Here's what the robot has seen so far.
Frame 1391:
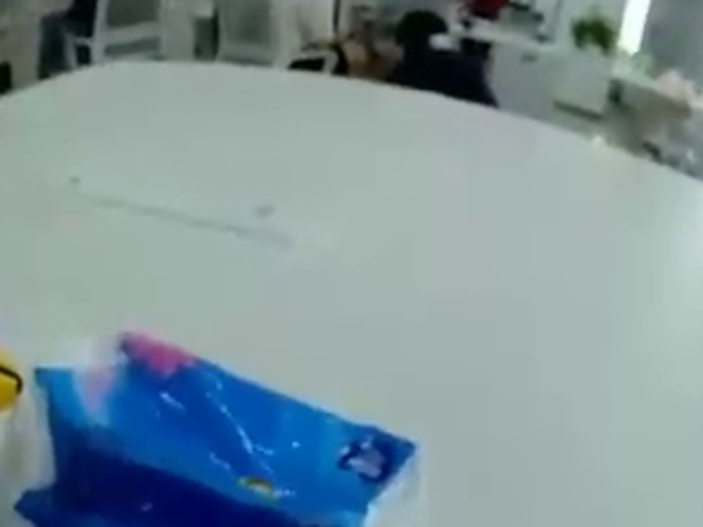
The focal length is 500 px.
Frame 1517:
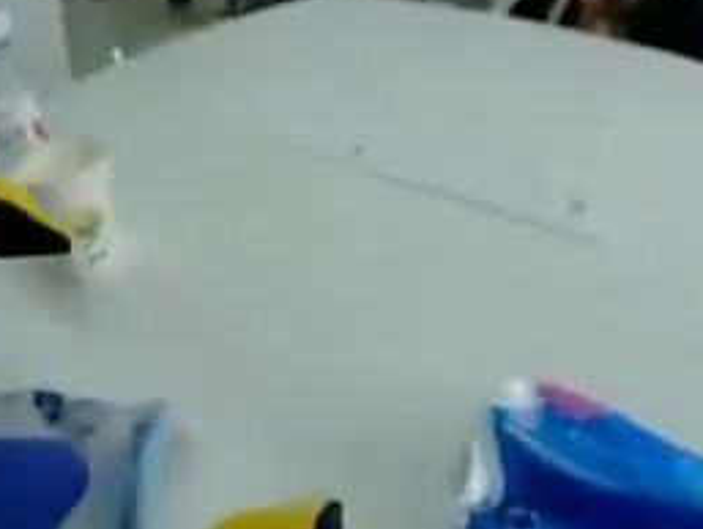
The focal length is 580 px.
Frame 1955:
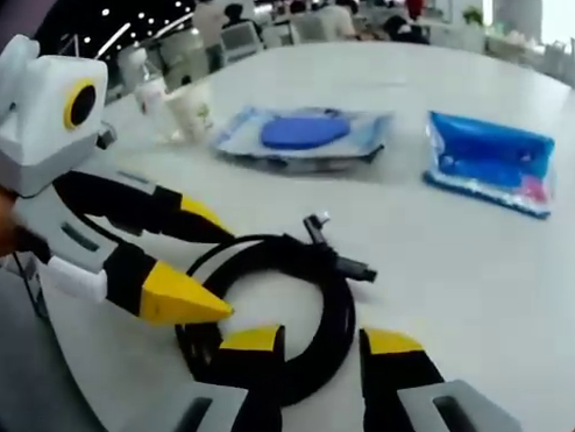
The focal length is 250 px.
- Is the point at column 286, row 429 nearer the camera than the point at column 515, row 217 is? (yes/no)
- yes
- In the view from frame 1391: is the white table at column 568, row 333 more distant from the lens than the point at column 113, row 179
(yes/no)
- no
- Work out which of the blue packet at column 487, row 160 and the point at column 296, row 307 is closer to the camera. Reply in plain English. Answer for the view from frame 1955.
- That's the point at column 296, row 307.
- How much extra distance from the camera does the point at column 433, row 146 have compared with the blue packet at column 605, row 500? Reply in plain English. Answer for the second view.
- by 31.7 centimetres
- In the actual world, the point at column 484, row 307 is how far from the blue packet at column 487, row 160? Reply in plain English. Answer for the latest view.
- Best guess: 14.2 centimetres.
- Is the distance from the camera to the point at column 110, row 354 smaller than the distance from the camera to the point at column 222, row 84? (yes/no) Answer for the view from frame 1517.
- yes
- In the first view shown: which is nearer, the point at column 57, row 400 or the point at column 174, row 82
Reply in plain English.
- The point at column 57, row 400, it seems.
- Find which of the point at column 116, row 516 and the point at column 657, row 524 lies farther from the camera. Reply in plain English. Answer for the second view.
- The point at column 116, row 516 is further.
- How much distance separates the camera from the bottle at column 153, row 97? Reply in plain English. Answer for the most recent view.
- Estimated at 32.9 centimetres.
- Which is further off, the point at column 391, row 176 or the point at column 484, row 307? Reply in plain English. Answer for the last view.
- The point at column 391, row 176 is further.
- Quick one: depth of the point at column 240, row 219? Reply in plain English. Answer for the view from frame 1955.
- 20.5 centimetres, roughly.
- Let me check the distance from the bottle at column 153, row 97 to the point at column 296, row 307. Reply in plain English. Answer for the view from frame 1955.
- Roughly 38.8 centimetres in a straight line.
